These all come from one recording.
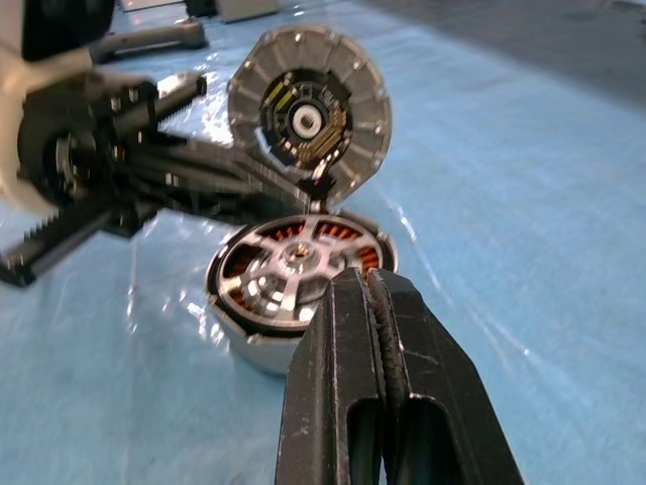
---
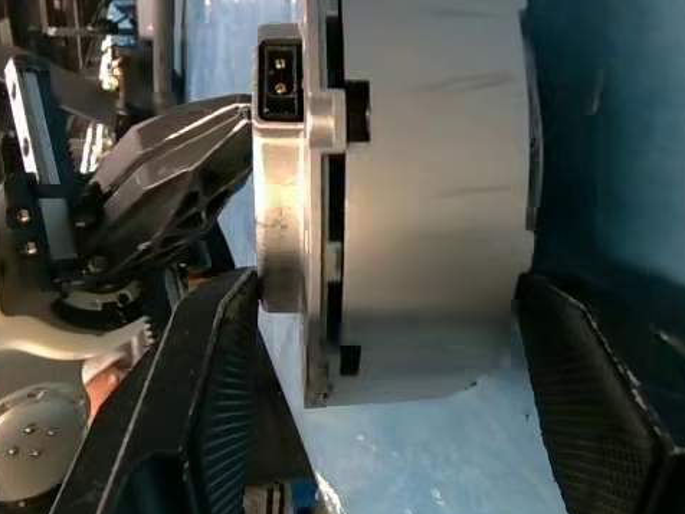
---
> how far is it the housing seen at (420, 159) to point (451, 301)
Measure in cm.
~2.3 centimetres
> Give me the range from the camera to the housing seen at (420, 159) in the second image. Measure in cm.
~8.2 centimetres
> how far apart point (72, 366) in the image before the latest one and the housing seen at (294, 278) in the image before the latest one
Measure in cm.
~12.7 centimetres
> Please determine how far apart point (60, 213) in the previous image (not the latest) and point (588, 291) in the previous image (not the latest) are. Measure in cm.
~23.4 centimetres
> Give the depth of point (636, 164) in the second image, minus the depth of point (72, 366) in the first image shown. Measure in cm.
-11.6 centimetres
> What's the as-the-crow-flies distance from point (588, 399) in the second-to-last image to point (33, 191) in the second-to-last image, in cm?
~22.7 centimetres
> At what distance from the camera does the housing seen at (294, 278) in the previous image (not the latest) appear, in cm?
~17.8 centimetres
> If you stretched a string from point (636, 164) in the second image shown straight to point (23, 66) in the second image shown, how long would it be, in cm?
~17.0 centimetres
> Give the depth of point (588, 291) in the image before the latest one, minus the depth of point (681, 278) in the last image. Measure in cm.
11.6 centimetres
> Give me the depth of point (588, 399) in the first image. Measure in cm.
~15.8 centimetres
